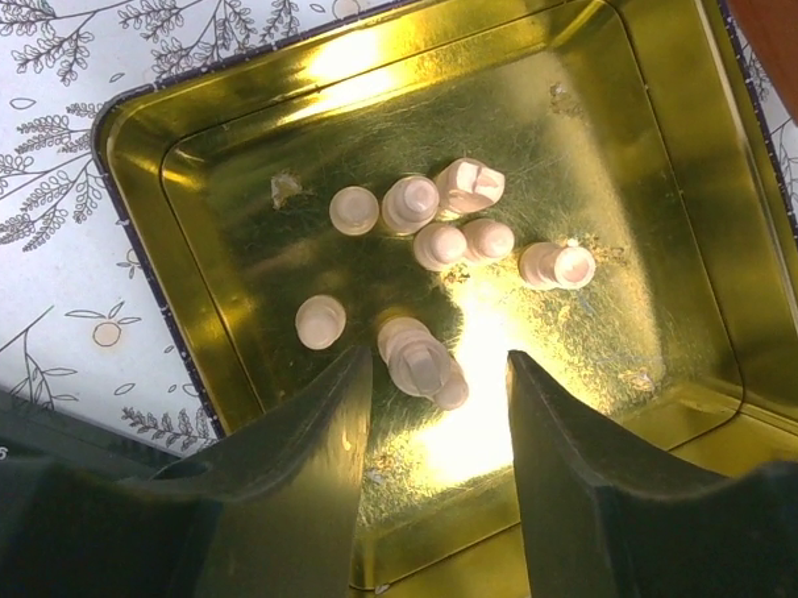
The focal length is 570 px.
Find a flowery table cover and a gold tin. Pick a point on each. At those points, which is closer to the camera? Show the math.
Flowery table cover: at (21, 41), depth ≈ 17.6 cm
Gold tin: at (556, 71), depth ≈ 20.0 cm
Compare the depths: 17.6 < 20.0
Closer to the camera: flowery table cover
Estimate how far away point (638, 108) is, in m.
0.201
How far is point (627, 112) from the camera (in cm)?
20.2
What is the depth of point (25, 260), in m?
0.180
